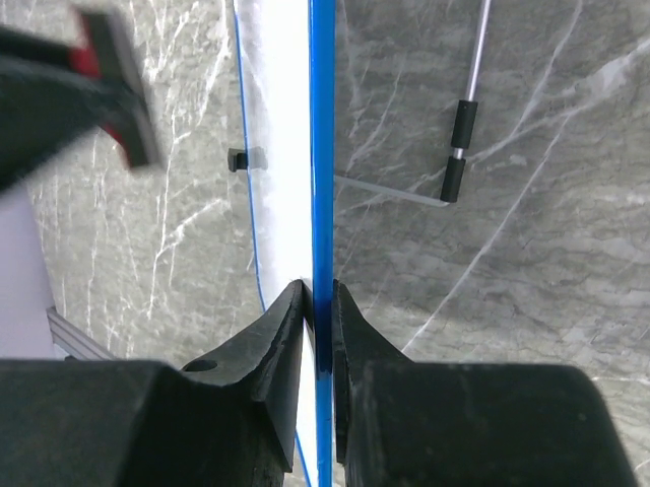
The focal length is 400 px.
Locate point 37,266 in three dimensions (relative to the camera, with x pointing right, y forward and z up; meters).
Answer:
(-0.517, 0.689, -0.044)

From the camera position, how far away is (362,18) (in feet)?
0.811

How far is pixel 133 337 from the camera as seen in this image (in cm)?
56.3

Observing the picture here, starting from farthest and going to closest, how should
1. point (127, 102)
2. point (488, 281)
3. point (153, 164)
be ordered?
point (488, 281) → point (153, 164) → point (127, 102)

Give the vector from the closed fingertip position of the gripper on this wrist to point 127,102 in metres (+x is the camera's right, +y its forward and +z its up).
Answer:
(-0.088, 0.030, 0.081)

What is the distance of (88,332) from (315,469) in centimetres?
64.5

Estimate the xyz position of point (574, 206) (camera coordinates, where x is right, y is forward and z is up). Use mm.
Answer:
(129, 211, 19)

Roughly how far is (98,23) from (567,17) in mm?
211

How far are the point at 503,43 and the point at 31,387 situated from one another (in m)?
0.240

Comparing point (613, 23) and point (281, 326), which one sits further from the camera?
point (613, 23)

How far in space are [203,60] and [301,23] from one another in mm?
252

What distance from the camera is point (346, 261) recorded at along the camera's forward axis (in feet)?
1.009

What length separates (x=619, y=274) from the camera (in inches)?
8.20

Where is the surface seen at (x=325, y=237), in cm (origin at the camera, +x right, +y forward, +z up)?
(-0.2, 11.4, 0.1)

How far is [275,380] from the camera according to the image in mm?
79

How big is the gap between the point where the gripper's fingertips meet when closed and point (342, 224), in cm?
15.5

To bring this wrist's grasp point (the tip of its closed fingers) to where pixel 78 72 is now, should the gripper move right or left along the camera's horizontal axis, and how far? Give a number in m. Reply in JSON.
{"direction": "left", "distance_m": 0.110}

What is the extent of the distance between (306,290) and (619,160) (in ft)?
0.562

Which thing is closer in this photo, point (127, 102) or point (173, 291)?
point (127, 102)

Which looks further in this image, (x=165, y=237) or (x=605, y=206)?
(x=165, y=237)

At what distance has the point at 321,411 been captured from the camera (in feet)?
0.451

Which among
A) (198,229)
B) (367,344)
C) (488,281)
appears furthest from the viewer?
(198,229)

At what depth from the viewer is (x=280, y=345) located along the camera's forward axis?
3.49 inches

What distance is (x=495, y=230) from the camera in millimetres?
239

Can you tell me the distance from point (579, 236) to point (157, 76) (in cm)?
37.1

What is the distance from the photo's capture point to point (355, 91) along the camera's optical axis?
0.264 metres

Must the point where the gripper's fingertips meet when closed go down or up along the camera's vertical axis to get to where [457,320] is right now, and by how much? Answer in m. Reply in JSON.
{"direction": "down", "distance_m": 0.035}
